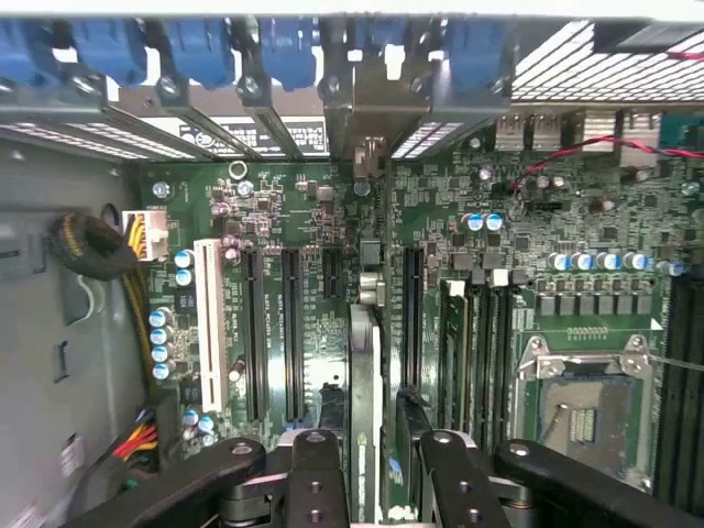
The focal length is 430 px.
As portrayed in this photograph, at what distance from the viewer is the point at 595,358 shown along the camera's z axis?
22.9cm

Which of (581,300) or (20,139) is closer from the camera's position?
(20,139)

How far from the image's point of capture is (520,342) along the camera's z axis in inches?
9.05

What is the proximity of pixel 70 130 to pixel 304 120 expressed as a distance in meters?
0.071

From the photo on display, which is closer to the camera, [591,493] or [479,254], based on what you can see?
[591,493]

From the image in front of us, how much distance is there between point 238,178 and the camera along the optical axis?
0.215 metres

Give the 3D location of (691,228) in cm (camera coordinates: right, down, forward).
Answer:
(17.9, -2.2, 22.6)

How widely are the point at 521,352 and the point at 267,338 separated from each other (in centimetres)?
13.5

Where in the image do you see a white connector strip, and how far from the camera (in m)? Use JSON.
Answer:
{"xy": [207, 319], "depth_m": 0.212}

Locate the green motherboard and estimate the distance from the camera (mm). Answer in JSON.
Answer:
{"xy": [319, 220], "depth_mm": 219}

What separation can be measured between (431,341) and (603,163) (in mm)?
121

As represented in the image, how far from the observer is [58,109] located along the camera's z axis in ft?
0.352

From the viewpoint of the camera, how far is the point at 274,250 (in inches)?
8.69

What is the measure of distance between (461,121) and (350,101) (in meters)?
0.033

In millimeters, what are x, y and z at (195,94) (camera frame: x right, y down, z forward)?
(-39, -44, 108)

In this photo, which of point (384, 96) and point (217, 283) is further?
point (217, 283)

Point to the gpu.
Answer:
(365,385)

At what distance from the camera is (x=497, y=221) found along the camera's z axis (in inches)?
8.40

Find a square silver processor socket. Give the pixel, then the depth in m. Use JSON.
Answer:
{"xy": [583, 407], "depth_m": 0.234}

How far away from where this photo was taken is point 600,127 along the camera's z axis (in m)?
0.189

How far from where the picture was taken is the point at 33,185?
0.150 m
